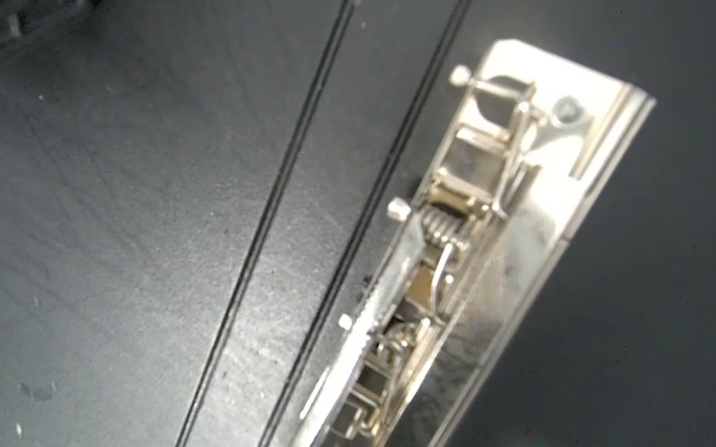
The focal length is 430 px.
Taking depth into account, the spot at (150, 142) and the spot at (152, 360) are 5.2 cm apart.
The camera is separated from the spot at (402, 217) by 8.9 cm.
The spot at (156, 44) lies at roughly 9.5 cm from the camera.
